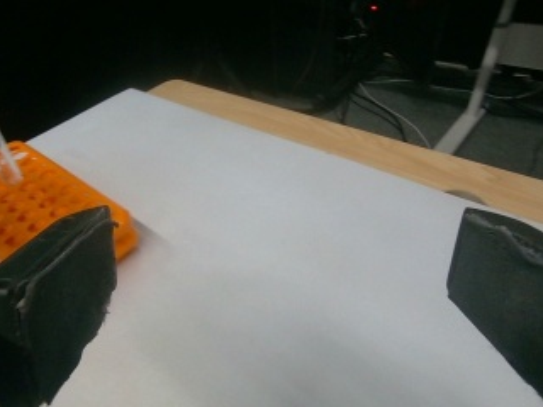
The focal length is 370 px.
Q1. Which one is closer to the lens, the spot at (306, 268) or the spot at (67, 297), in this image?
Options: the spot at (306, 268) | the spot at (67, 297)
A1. the spot at (67, 297)

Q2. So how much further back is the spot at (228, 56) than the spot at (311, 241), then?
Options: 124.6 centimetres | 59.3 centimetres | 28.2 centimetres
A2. 124.6 centimetres

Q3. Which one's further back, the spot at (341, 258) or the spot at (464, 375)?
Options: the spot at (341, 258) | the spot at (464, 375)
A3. the spot at (341, 258)

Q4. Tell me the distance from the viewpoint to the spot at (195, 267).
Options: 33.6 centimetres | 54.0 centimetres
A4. 33.6 centimetres

